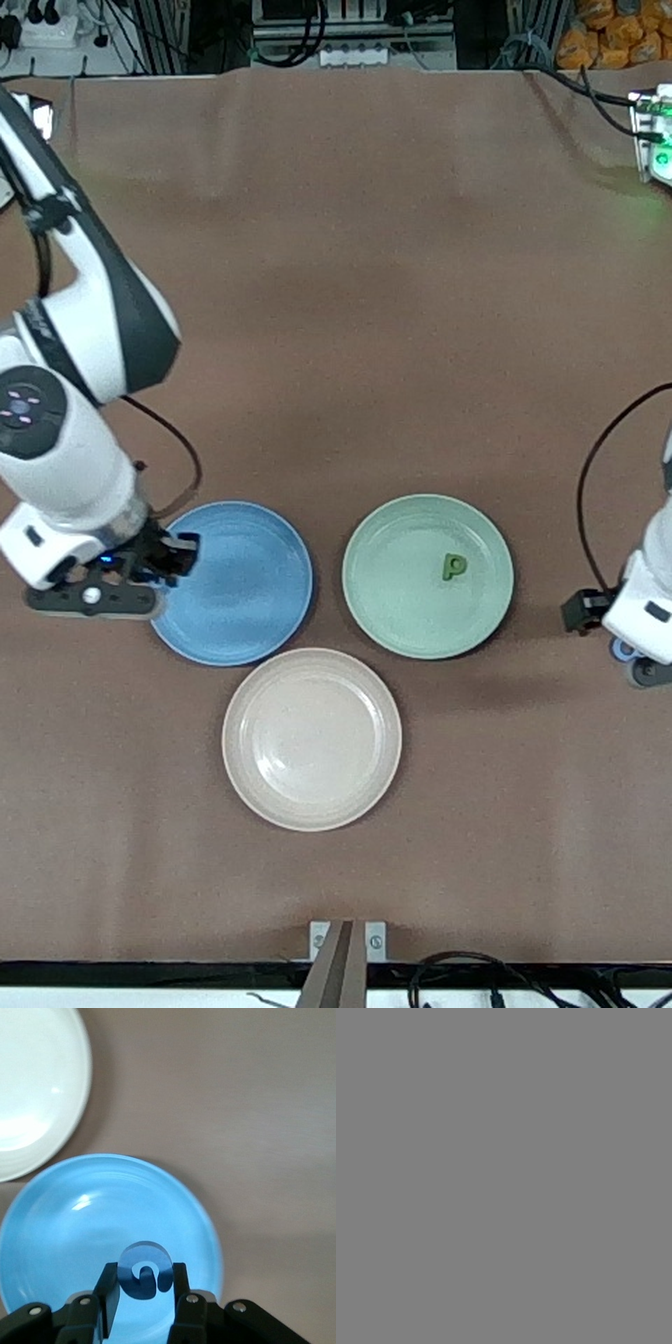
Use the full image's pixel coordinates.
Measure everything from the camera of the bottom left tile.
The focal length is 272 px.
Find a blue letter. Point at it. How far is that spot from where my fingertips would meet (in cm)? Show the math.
Where the fingertips would meet: pixel (145, 1275), depth ≈ 16.4 cm
Blue letter: pixel (139, 1258), depth ≈ 14.4 cm
Ahead = object depth - fingertip depth = 14.4 - 16.4 = -2.0 cm
Right of the fingertips ≈ -0.2 cm
Down from the fingertips ≈ -1.7 cm
Distance = √(ahead² + right² + down²) = √((-2.0)² + (-0.2)² + (-1.7)²) = 2.6 cm
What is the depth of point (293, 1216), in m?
0.256
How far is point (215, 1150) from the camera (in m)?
0.258
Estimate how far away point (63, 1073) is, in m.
0.252
